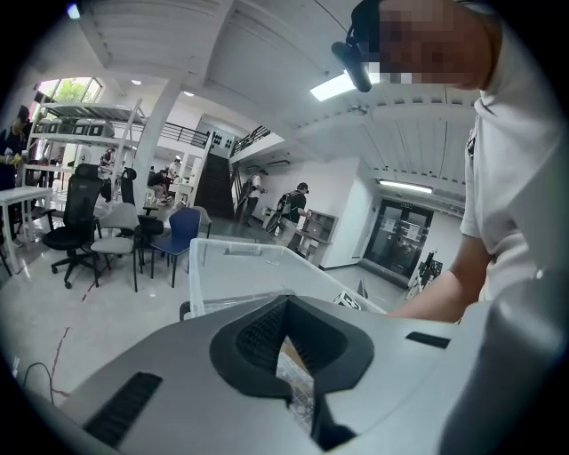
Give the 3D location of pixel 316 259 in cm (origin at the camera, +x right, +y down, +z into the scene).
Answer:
(79.4, 76.1, 307.6)

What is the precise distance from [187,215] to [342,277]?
3337 millimetres

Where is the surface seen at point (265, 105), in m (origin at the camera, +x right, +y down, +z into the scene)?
(-0.329, -2.239, 1.918)

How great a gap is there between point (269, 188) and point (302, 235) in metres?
2.626

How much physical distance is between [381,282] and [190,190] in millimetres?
6114

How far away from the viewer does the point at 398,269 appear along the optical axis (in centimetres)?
346.6

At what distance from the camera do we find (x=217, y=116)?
216.73 inches

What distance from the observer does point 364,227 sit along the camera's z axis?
12.324 feet

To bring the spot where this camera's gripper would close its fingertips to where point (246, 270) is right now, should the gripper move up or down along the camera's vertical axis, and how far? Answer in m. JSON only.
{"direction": "down", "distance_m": 0.138}

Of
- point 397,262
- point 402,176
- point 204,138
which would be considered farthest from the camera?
point 204,138

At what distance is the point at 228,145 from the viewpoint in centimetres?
778.5

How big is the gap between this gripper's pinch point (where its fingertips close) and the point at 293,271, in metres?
0.507

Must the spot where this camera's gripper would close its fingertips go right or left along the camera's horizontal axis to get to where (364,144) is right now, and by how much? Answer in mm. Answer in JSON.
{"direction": "right", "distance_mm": 1604}

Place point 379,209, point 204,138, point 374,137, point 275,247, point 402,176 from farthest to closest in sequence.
point 204,138 → point 379,209 → point 402,176 → point 374,137 → point 275,247

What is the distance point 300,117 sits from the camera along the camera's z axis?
2078mm

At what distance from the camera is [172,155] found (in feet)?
17.601

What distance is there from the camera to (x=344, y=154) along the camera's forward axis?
9.340 ft

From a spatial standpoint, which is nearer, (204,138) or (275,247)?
(275,247)

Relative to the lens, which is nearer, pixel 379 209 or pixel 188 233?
pixel 188 233

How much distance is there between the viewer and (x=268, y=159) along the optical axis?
4738 millimetres

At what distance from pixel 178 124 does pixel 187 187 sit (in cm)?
502.1

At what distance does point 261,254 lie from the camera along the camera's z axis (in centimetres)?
60.1

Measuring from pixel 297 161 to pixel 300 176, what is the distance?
61.8 cm

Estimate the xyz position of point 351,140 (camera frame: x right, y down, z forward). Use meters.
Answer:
(1.368, -1.755, 2.239)

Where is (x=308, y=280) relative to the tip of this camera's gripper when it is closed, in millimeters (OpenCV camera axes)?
(96, 162, 412)

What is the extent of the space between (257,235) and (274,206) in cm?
157.8
